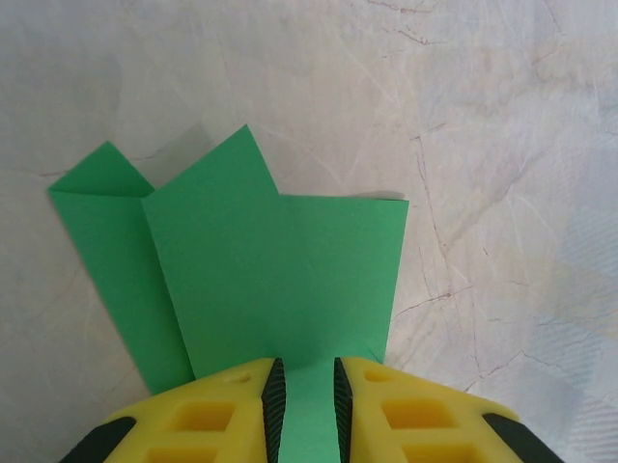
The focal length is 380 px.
sideways move needed to align with the green paper seen at column 98, row 197?
=> The left-right offset of the green paper seen at column 98, row 197 with respect to the end effector is 3.4cm left.
Hand frame: the green paper seen at column 98, row 197's up/down offset from the tool axis?
=> In gripper coordinates, the vertical delta from the gripper's pointing axis to the green paper seen at column 98, row 197 is 5.1cm up.
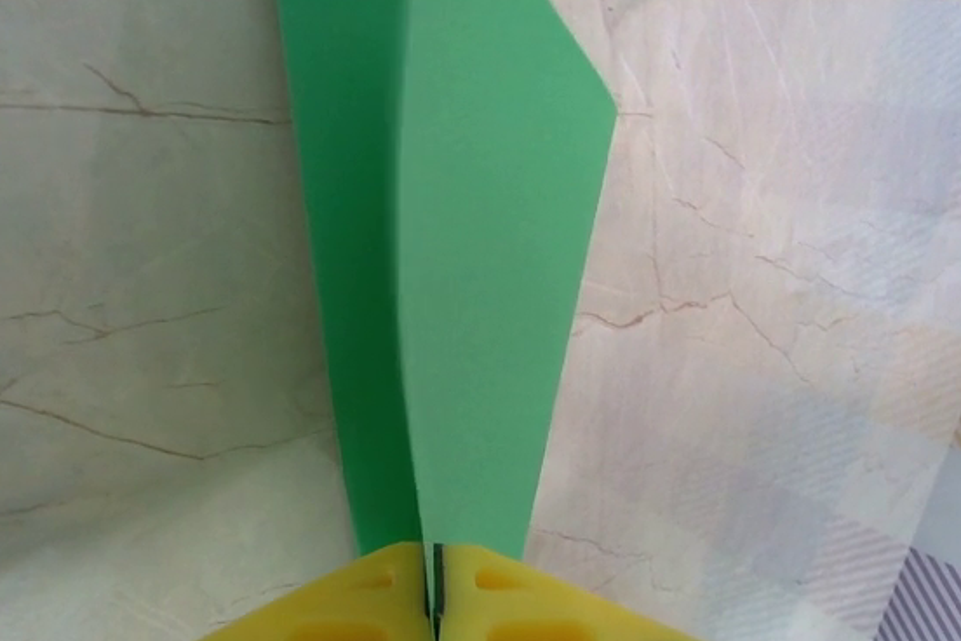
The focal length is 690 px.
sideways move needed to align with the paper seen at column 453, row 152?
=> The left-right offset of the paper seen at column 453, row 152 with respect to the end effector is 0.3cm right.
Hand frame: the paper seen at column 453, row 152's up/down offset from the tool axis?
=> In gripper coordinates, the vertical delta from the gripper's pointing axis to the paper seen at column 453, row 152 is 4.7cm up.
